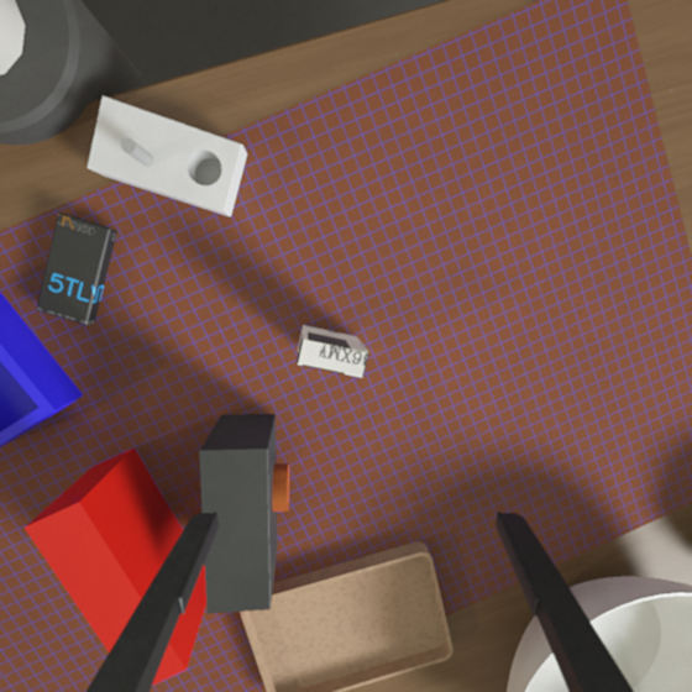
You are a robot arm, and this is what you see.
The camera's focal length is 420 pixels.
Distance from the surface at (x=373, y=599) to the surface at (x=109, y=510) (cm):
17.5
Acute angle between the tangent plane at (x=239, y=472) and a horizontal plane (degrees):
0
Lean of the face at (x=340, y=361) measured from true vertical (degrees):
90
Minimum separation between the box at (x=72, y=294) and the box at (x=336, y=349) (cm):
10.9
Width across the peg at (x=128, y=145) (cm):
0.6
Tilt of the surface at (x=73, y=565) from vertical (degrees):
90
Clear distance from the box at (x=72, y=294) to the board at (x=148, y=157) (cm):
2.5
